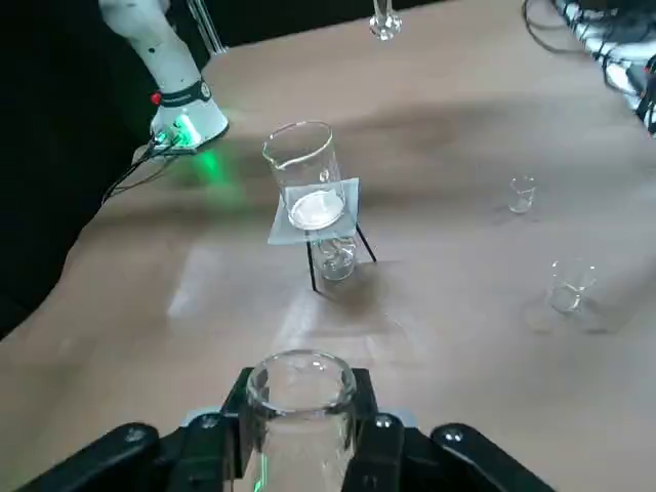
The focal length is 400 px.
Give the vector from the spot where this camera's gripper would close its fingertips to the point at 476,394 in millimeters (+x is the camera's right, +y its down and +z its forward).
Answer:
(188, 125, 329)

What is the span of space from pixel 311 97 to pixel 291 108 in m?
0.06

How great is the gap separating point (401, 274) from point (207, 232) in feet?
1.37

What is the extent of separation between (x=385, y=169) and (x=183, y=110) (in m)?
0.56

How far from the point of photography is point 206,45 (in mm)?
1548

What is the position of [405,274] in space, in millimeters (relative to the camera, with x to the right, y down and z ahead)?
(121, 42, 632)

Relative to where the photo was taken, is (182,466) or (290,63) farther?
(290,63)

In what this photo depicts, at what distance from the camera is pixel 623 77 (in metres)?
0.85

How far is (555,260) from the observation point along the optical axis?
23.03 inches

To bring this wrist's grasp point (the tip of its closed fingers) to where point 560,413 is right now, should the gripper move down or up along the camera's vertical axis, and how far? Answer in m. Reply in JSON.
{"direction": "down", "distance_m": 0.135}

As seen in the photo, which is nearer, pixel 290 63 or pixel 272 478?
pixel 272 478

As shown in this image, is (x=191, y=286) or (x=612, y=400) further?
(x=191, y=286)

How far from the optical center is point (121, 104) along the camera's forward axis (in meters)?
1.06

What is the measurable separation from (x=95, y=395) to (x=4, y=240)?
1.274ft

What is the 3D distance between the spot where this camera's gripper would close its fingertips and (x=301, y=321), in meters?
0.47

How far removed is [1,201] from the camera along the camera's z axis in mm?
756

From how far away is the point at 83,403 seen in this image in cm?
60.5

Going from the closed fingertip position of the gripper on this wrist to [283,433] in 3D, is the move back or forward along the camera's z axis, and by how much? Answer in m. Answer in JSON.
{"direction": "back", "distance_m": 0.028}

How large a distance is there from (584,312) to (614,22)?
34.46 inches

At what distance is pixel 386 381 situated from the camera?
1.709 feet

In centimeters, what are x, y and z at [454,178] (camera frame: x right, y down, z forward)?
(23.9, -13.2, 75.8)

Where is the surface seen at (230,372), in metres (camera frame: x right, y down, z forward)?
(-0.147, 0.184, 0.584)

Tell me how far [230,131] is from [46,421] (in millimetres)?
787

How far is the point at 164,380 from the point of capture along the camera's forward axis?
23.59 inches

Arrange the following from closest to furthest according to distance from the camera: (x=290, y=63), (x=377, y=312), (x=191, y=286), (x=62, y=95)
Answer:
(x=377, y=312) → (x=191, y=286) → (x=62, y=95) → (x=290, y=63)

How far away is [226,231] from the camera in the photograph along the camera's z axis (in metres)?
0.81

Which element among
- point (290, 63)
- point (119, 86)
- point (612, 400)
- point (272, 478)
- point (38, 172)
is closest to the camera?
point (272, 478)
